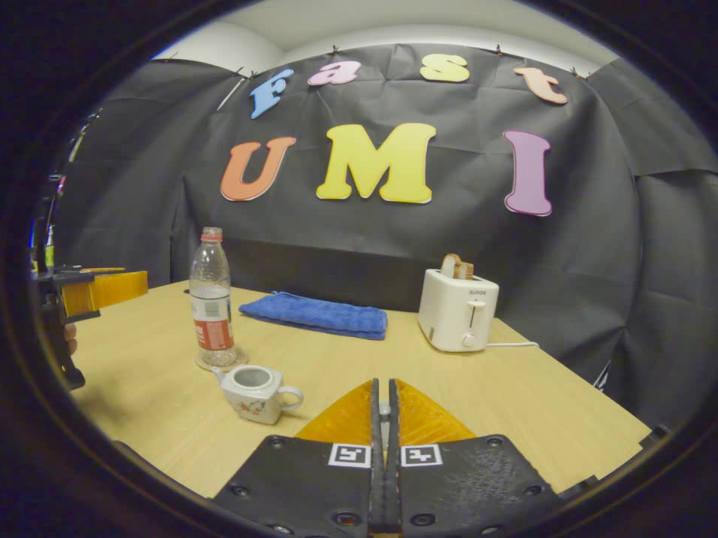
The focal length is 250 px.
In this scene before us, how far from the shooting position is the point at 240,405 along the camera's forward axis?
194 mm

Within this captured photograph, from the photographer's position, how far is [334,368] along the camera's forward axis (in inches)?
14.76

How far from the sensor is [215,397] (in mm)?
234

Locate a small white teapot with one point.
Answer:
(255, 386)

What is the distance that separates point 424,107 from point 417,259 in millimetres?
603

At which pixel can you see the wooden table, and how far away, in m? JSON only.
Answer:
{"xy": [473, 388], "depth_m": 0.309}

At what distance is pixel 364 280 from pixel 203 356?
51.4cm

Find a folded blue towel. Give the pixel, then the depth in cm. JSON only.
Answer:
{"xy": [315, 314], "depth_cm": 57.0}

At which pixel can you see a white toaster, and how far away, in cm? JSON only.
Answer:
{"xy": [458, 311], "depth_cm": 42.9}

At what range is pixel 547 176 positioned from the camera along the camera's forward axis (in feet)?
1.582

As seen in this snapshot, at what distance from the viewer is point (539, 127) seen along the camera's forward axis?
1.546 feet

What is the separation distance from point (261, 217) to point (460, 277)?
66.5cm

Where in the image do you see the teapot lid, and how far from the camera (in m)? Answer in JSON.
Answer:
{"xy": [381, 409], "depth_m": 0.104}

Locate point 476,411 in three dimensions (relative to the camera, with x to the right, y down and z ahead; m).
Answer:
(0.155, 0.224, 0.246)

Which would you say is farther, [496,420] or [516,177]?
[516,177]

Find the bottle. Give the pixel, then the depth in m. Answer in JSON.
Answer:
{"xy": [210, 300], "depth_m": 0.274}

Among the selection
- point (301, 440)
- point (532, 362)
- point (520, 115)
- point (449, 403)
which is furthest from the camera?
point (520, 115)

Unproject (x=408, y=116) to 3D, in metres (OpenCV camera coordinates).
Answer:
(0.147, -0.581, 0.640)

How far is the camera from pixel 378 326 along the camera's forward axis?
0.527m

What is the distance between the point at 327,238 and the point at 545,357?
69.7cm

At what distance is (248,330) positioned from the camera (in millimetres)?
479

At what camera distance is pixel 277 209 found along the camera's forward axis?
2.488ft
